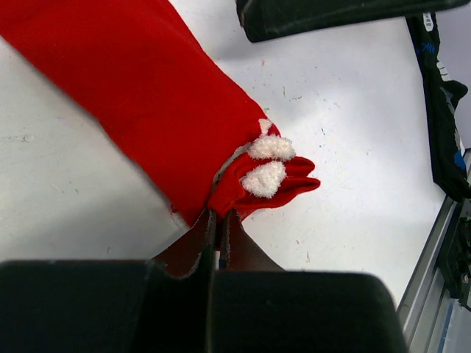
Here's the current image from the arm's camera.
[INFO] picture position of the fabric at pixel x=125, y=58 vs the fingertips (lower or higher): higher
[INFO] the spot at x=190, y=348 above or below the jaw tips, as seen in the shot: below
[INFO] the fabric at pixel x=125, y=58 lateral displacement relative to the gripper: 5 centimeters to the left
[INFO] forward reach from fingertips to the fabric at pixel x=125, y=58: 5 centimeters
